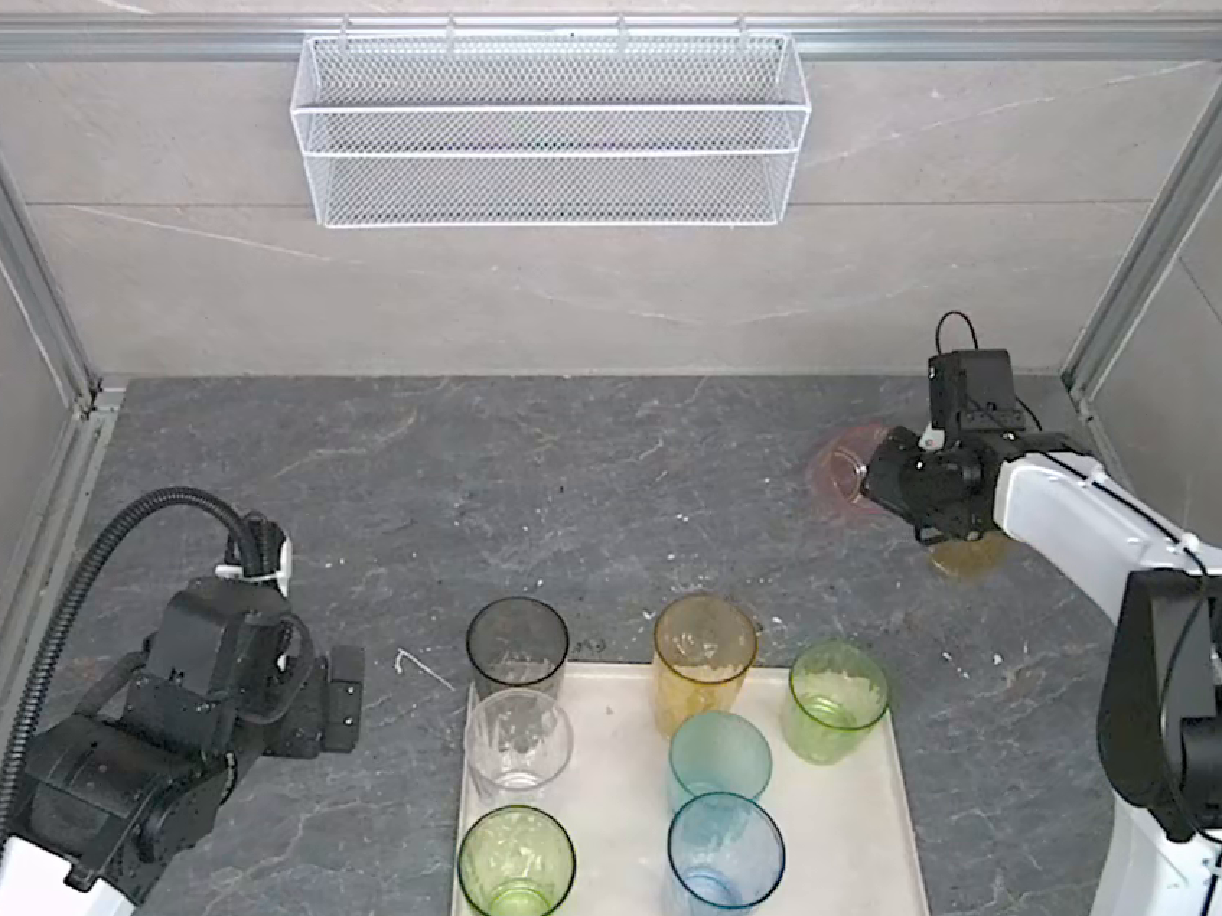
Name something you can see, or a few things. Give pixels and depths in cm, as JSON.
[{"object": "small green glass", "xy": [837, 690], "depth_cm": 96.0}, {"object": "blue tumbler glass", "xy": [719, 866], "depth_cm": 85.7}, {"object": "tall amber tumbler glass", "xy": [699, 671], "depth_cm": 83.0}, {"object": "dark grey tumbler glass", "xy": [505, 633], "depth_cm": 85.9}, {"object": "beige plastic tray", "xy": [693, 853], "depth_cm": 74.0}, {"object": "tall green tumbler glass", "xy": [515, 879], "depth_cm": 84.7}]
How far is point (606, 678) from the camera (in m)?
0.98
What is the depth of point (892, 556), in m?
1.08
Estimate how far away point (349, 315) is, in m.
1.20
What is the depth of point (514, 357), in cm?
124.5
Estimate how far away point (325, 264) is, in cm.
114.9
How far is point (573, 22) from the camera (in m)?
0.93
